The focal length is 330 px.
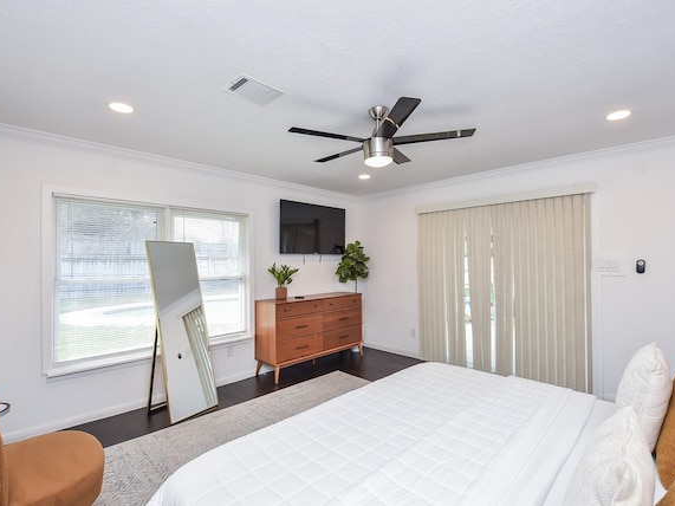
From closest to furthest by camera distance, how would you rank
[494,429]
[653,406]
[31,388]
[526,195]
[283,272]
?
[653,406] < [494,429] < [31,388] < [526,195] < [283,272]

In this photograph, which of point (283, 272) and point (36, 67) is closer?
point (36, 67)

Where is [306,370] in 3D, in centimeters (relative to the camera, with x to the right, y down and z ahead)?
(-40, 156, 440)

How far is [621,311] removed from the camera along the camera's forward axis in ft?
10.2

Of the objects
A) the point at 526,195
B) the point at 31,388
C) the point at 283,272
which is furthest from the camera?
the point at 283,272

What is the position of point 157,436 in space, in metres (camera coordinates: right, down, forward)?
(-1.43, 1.47, 2.70)

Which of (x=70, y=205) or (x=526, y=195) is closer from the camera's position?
(x=70, y=205)

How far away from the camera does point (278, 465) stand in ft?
4.67

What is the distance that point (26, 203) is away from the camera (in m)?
2.81

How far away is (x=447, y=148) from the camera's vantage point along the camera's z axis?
123 inches

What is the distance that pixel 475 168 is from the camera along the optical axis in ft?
12.7

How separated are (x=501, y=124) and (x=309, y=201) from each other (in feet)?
9.52

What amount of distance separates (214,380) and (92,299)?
4.55 feet

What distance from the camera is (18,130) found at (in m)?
2.72

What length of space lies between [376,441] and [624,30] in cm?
228

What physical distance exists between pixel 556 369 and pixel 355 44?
370cm

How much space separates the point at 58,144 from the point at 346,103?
2562mm

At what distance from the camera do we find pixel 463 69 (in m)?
1.85

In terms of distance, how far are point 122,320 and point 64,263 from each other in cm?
73

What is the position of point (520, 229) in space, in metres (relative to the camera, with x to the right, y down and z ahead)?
(2.13, -0.27, 3.75)

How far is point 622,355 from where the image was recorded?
3.11 metres

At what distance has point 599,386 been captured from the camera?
10.6ft

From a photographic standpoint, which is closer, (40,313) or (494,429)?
(494,429)
